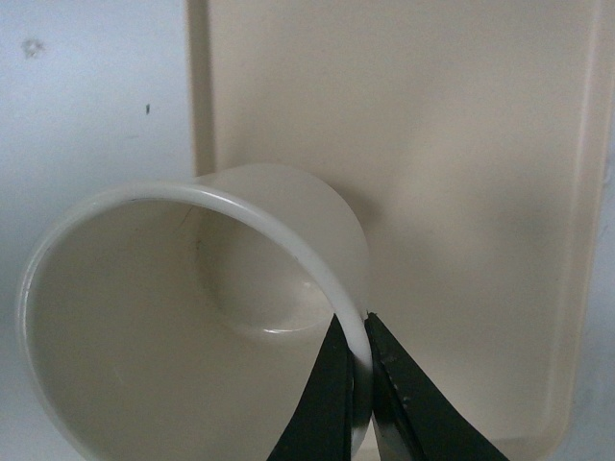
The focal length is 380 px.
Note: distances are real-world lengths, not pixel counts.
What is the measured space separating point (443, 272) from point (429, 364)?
5.7 centimetres

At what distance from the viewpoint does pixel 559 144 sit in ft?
0.666

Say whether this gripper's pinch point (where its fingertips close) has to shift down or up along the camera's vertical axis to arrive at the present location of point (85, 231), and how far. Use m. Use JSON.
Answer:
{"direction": "up", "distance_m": 0.023}

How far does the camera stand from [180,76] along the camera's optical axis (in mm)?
191

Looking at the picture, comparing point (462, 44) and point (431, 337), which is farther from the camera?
point (431, 337)

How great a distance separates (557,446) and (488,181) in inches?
6.92

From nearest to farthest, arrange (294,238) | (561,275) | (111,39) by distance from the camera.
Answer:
(294,238), (111,39), (561,275)

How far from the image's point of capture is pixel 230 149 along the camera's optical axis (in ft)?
0.651

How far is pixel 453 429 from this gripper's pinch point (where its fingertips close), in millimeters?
43

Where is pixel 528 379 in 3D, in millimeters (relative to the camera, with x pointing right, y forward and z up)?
(132, 227, -87)

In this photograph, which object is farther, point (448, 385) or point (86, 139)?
point (448, 385)

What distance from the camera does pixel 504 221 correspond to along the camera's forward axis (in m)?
0.209

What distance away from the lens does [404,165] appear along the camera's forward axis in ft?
0.662

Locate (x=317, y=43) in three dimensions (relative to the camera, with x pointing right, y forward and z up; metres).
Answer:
(0.005, 0.190, 0.096)

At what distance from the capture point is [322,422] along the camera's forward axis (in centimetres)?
6.4

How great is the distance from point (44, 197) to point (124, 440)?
15.3 centimetres

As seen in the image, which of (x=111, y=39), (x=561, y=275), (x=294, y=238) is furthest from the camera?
(x=561, y=275)

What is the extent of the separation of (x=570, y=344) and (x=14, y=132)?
13.02 inches

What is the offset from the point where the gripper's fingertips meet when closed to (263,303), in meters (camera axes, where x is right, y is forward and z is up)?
(-0.029, 0.086, -0.011)

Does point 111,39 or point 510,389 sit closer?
point 111,39

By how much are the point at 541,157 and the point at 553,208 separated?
0.029 m

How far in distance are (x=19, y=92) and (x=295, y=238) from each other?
0.649 feet

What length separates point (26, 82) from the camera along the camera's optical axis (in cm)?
19.1

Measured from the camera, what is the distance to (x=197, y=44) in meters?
0.188

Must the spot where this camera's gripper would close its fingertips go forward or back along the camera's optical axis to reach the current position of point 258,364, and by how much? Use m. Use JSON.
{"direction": "forward", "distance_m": 0.065}

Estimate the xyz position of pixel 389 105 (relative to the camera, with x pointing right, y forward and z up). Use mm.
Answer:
(42, 196, 67)

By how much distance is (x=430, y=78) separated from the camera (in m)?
0.195
